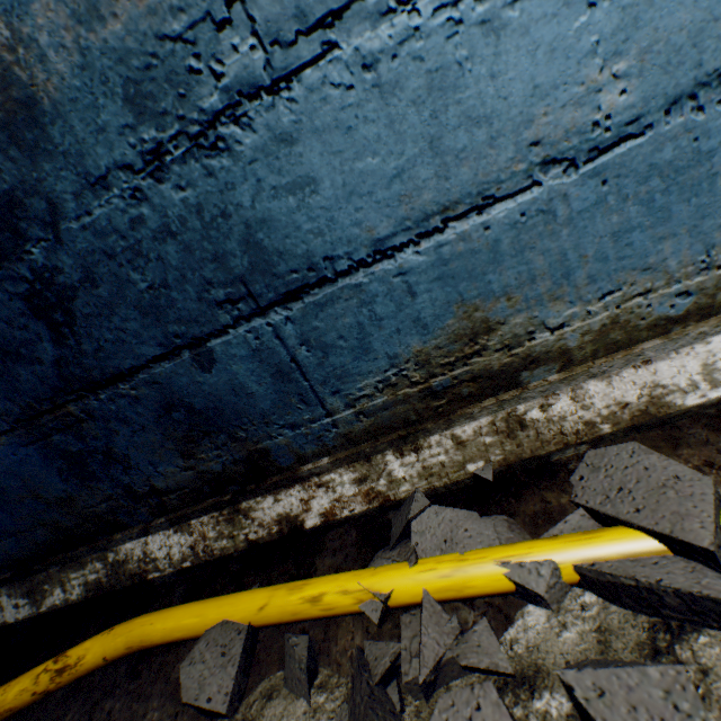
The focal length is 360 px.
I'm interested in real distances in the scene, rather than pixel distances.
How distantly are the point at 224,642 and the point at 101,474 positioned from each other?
22.4 inches

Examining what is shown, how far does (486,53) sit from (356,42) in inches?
8.0

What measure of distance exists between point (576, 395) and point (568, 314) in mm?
205

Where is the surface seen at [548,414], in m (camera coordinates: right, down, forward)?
(0.45, 0.13, 0.87)

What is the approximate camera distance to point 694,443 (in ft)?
2.53

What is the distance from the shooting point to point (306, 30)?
1.81 ft

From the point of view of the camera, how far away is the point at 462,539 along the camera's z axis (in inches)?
30.2

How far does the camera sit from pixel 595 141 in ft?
2.06

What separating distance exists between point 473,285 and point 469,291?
0.01 metres

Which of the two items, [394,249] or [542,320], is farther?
[542,320]

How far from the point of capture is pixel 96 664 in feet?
3.17

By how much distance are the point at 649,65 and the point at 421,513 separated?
93 cm

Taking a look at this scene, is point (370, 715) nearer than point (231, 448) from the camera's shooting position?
Yes

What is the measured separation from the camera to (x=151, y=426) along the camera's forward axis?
94cm

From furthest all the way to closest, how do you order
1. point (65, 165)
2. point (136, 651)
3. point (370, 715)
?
point (136, 651)
point (65, 165)
point (370, 715)

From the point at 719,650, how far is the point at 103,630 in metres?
1.47

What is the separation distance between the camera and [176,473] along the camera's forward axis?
103 cm

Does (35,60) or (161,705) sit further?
(161,705)

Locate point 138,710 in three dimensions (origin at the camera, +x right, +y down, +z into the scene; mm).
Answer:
(-521, 819, 844)

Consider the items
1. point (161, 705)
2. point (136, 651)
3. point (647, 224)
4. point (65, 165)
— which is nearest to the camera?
point (65, 165)

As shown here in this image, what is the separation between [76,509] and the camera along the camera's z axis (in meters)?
1.10

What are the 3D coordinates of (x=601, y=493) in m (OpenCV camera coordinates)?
(0.49, 0.27, 0.74)

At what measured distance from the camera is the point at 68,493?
1068 millimetres
